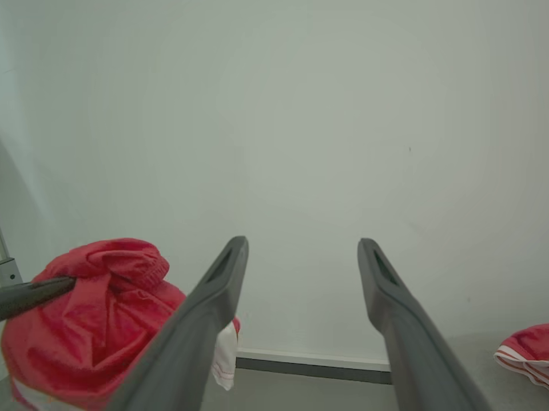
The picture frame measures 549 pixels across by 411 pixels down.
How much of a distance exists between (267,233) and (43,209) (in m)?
0.69

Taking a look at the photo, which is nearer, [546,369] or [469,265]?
[546,369]

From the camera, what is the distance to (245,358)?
76.8cm

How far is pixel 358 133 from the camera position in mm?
564

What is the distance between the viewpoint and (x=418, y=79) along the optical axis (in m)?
0.51

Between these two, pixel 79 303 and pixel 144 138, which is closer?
pixel 79 303

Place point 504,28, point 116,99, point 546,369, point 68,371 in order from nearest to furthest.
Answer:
point 68,371 → point 546,369 → point 504,28 → point 116,99

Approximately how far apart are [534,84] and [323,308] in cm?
62.7

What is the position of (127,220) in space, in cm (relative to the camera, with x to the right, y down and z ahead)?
(-38.9, 4.1, 78.8)

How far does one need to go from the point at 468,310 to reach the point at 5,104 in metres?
1.30

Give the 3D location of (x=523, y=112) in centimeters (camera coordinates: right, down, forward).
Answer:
(45.2, -17.3, 46.4)

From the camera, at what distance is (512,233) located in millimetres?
506

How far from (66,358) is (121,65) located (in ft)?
2.28

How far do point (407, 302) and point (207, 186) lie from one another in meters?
0.66

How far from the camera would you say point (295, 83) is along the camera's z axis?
1.907 ft

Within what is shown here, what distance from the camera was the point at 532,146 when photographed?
18.45 inches

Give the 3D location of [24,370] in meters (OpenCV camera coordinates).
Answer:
(-0.151, 0.100, 0.170)

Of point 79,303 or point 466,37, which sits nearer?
point 79,303

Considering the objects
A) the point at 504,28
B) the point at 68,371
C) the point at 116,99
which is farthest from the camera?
the point at 116,99

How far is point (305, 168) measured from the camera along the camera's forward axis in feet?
2.01

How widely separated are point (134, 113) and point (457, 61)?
69.4 cm

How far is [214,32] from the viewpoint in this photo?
608 mm

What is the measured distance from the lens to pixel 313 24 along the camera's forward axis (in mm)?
548
